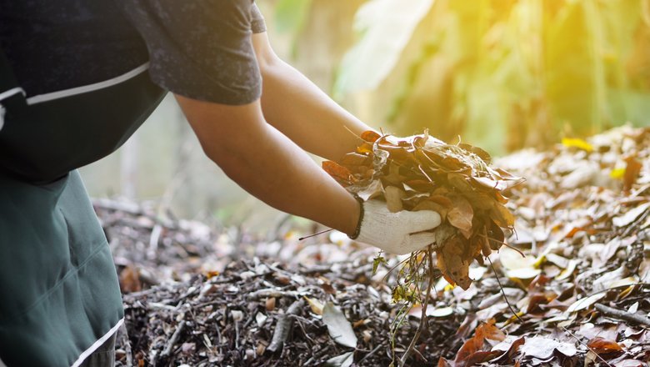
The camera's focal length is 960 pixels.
Operator: What distance is the white work glove near (x=397, y=228) from the camera at (feet)? Format: JSON
Robot: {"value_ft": 4.8}
Operator: What's the depth of the spot at pixel (x=571, y=247) in this frame (feet)? Format: JSON
Robot: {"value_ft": 6.4}
Operator: Can you measure the glove cuff near (x=360, y=218) to the dried plant debris near (x=434, y=191) (feet)? Format: JSON
Robot: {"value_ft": 0.5}
